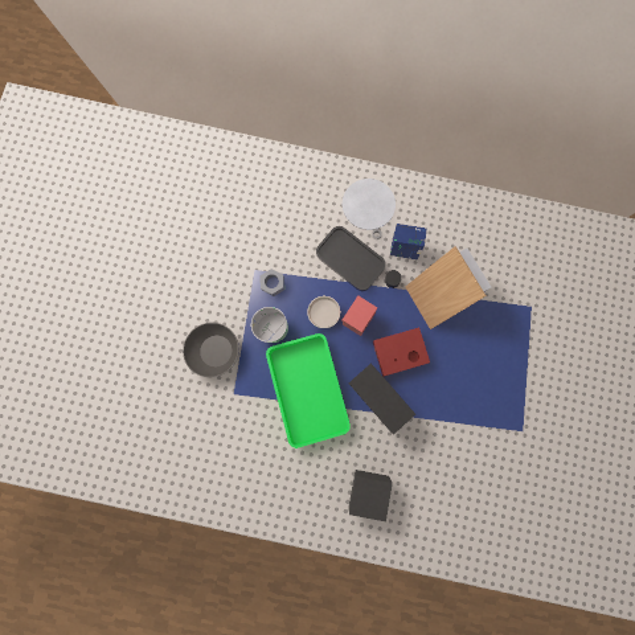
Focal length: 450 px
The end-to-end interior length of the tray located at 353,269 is 10.7 cm.
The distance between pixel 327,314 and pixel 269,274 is 11.9 cm.
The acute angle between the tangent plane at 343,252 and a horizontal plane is 0 deg.
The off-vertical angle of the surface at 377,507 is 90 deg.
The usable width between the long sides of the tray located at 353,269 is 6.2 cm.
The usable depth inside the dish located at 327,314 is 1.3 cm.
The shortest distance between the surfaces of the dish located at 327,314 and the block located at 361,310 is 0.9 cm.
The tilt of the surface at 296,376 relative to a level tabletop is 0 deg.
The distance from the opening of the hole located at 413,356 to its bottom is 1.4 cm.
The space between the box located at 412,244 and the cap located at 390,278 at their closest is 3.1 cm.
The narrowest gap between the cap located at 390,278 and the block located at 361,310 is 5.2 cm.
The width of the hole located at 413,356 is 1.9 cm.
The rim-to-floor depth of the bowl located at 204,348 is 3.0 cm.
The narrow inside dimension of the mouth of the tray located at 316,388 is 9.3 cm.
